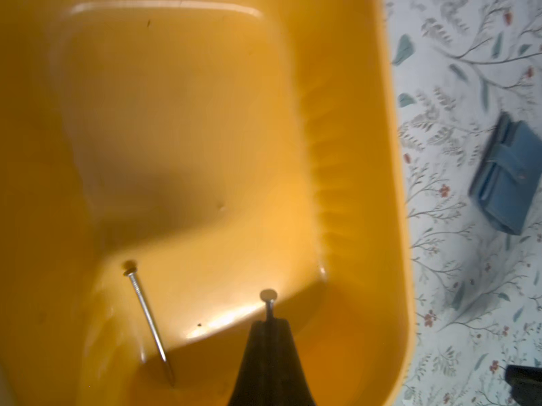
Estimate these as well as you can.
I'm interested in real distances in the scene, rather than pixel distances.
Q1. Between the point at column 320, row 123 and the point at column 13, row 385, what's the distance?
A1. About 16.7 centimetres.

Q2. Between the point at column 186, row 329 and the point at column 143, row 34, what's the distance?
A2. About 16.0 centimetres.

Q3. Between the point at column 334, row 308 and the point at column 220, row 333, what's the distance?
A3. About 8.3 centimetres.

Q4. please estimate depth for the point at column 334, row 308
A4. About 17.0 centimetres.

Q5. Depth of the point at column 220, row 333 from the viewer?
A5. About 15.0 centimetres.

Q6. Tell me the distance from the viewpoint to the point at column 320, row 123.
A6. About 14.4 centimetres.

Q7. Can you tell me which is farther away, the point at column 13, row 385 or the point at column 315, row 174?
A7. The point at column 315, row 174.

